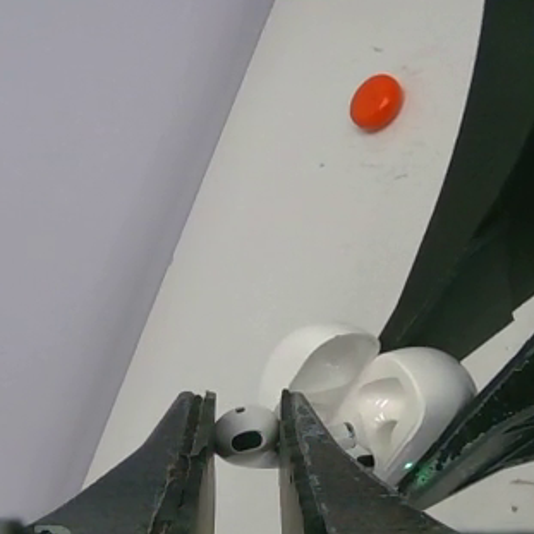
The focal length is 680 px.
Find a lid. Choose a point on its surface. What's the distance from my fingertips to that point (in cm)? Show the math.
Where the fingertips would meet: at (248, 406), depth ≈ 14.9 cm
Lid: at (321, 359), depth ≈ 15.8 cm
Forward = object depth − fingertip depth = 15.8 − 14.9 = 0.9 cm
Right of the fingertips ≈ 1.7 cm
Down from the fingertips ≈ -1.0 cm
Distance = √(forward² + right² + down²) = √(0.9² + 1.7² + (-1.0)²) = 2.2 cm
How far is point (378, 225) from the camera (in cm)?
55.0
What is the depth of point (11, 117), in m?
0.652
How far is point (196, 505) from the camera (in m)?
0.087
